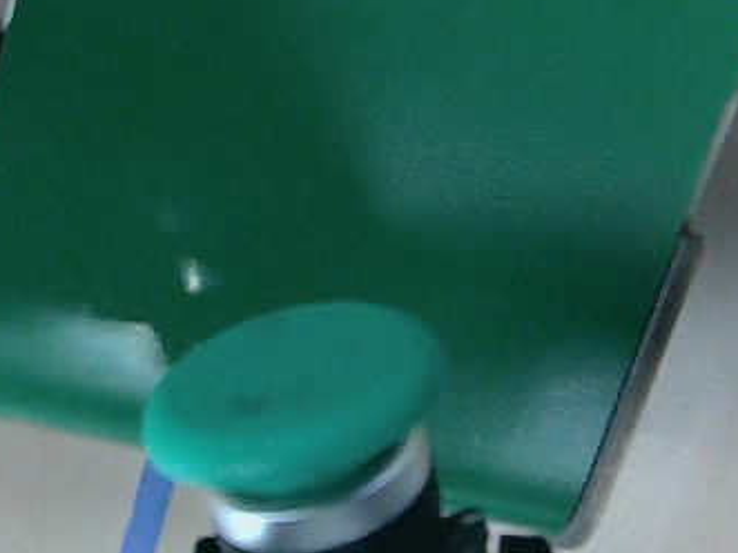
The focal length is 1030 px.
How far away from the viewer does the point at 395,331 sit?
163mm

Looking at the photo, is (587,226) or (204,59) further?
(587,226)

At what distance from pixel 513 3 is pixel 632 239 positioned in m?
0.058

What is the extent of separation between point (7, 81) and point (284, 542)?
4.33 inches

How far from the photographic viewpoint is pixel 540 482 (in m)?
0.242

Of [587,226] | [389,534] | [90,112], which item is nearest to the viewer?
[389,534]

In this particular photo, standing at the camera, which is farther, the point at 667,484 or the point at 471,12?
the point at 667,484

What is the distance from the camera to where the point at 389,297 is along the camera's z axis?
0.223 metres

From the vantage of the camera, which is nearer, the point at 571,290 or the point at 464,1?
the point at 464,1

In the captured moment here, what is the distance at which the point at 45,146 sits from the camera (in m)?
0.200

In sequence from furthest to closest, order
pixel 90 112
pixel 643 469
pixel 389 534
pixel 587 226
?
pixel 643 469 → pixel 587 226 → pixel 90 112 → pixel 389 534

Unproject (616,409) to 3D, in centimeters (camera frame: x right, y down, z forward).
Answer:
(5.6, 3.0, 24.0)

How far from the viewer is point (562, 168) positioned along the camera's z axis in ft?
0.728

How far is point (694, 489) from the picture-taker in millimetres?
339

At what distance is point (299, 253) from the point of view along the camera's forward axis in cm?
21.6

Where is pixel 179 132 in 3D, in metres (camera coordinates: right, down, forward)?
(-0.038, -0.029, 0.204)

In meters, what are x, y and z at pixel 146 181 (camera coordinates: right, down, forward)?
(-0.045, -0.019, 0.206)

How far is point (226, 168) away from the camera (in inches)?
8.20

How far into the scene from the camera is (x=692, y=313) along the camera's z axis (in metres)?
0.322

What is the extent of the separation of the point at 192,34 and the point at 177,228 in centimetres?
4.0

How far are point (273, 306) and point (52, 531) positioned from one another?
12.6cm

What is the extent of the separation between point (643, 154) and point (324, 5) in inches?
3.00

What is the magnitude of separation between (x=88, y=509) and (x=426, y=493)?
182 mm
